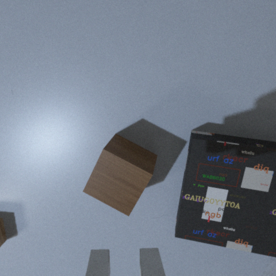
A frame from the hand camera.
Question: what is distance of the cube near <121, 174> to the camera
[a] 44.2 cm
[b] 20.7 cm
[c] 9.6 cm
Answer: [b]

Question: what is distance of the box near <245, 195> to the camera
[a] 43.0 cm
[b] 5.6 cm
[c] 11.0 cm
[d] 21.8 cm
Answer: [d]

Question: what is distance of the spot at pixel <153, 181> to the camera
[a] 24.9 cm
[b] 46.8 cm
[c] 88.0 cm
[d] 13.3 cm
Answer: [a]

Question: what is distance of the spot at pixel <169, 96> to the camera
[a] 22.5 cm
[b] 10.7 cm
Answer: [a]

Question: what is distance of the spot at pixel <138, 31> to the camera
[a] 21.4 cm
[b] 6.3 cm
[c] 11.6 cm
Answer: [a]

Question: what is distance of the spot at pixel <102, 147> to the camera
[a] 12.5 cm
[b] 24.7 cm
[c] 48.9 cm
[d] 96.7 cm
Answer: [b]

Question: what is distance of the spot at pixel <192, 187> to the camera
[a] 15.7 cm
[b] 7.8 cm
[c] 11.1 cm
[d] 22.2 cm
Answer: [d]

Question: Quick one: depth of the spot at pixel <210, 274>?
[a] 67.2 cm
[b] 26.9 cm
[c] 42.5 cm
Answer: [b]

